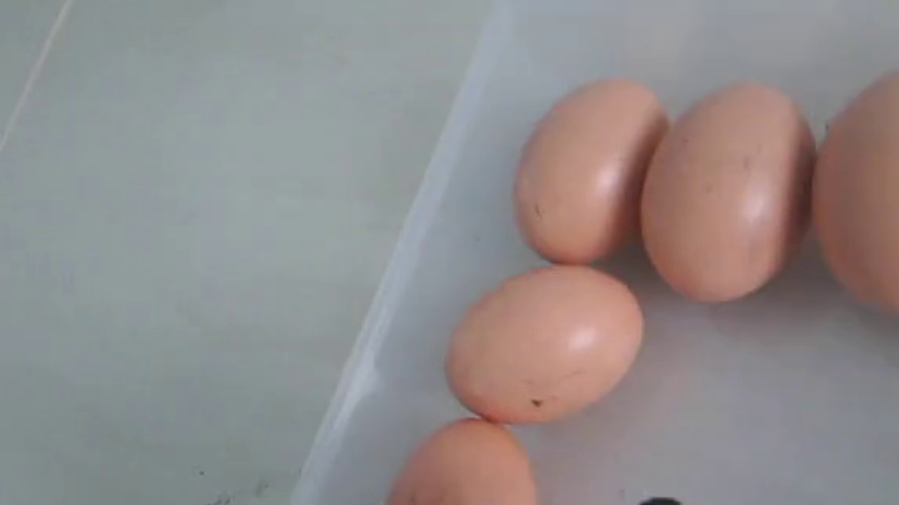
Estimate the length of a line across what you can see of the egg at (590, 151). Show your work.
True span ≈ 5.1 cm
Edge pixels: (559, 261), (611, 80)
Apparent span = √((611 − 559)² + (261 − 80)²) = 188 px
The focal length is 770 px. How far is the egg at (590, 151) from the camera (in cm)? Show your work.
Distance = focal length × true span / apparent span = 770 × 5.1 / 188 = 20.9 cm
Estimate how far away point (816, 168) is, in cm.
17.4
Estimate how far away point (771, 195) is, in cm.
17.4
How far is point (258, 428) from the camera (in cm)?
31.1
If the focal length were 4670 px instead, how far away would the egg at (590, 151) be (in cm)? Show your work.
Distance = focal length × true span / apparent span = 4670 × 5.1 / 188 = 126.7 cm
